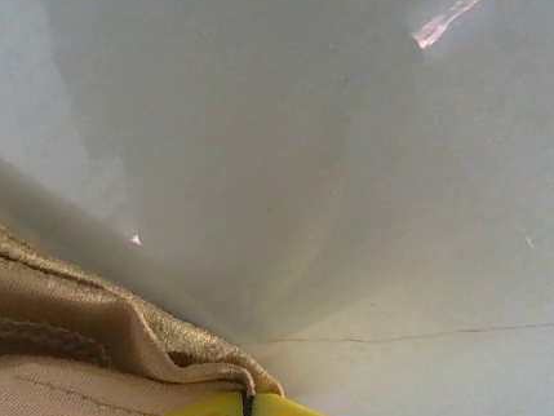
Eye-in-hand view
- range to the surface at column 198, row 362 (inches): 3.6
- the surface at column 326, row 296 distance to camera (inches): 3.5
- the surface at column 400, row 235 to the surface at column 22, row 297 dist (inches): 2.4
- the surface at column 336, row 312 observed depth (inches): 3.6
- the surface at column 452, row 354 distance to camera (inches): 4.1
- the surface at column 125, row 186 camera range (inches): 2.8
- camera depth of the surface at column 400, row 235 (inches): 3.2
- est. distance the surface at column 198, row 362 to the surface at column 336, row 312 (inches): 1.1
